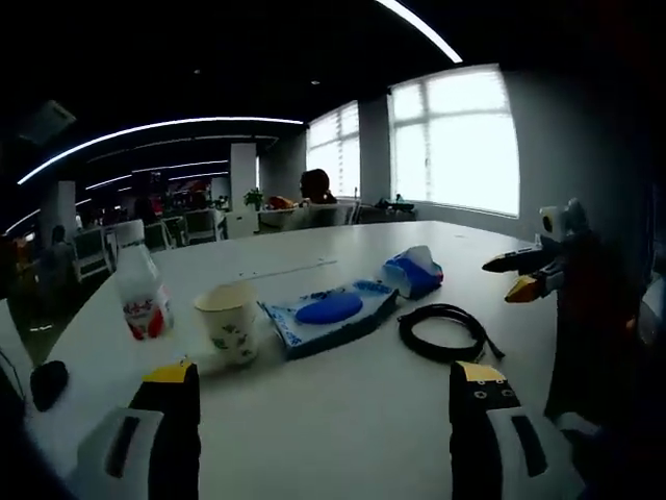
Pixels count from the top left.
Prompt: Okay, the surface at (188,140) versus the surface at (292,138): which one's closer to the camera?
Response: The surface at (188,140) is nearer.

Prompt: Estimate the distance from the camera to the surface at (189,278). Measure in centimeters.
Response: Depth: 49.3 centimeters.

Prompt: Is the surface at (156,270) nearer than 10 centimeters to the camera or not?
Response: No

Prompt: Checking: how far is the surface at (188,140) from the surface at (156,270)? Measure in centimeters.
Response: About 561.3 centimeters.

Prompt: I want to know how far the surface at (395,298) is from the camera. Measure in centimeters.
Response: Its depth is about 35.8 centimeters.

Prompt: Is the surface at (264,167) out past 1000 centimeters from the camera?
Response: No

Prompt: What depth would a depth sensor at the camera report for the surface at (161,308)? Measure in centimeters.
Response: Its depth is about 16.5 centimeters.

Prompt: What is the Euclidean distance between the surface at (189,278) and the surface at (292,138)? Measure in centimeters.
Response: Around 578.8 centimeters, point to point.

